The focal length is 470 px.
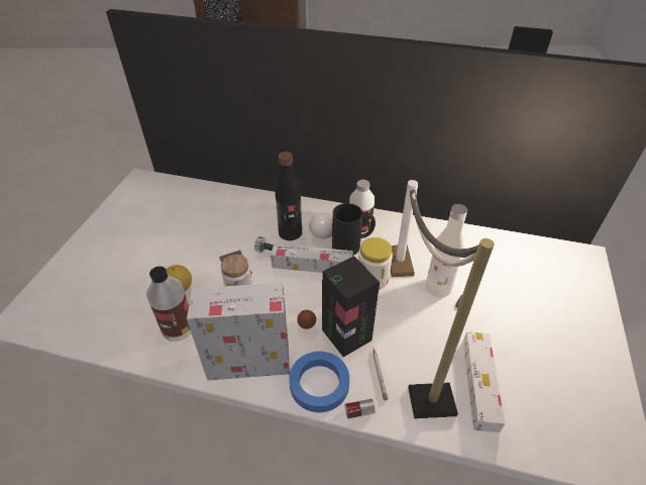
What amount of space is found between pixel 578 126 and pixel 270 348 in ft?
2.768

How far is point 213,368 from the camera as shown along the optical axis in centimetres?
86.9

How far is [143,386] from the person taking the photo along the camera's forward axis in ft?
5.868

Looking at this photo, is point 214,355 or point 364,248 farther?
point 364,248

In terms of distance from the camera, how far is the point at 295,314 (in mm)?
1008

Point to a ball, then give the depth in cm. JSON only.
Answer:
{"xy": [306, 319], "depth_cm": 95.5}

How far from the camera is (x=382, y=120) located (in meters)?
1.184

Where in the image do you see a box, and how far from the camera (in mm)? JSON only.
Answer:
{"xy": [306, 258], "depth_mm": 1065}

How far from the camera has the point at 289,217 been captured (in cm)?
111.4

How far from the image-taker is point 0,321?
0.993 m

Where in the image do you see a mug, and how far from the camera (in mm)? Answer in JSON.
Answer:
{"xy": [349, 231], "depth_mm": 1072}

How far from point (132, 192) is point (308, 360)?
0.734 meters

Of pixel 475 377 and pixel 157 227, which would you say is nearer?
pixel 475 377

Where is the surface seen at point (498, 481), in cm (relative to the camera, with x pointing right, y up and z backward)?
(57.6, -78.6, -155.1)

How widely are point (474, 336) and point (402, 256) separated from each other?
25.0cm

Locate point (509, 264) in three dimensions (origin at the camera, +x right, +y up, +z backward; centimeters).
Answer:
(44.0, -5.1, -111.4)

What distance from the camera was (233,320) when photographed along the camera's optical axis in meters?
0.773

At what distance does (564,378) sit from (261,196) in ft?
2.737

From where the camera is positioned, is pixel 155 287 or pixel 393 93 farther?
pixel 393 93

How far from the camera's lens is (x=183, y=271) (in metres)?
1.021

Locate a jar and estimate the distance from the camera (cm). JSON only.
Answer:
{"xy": [235, 271], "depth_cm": 96.1}
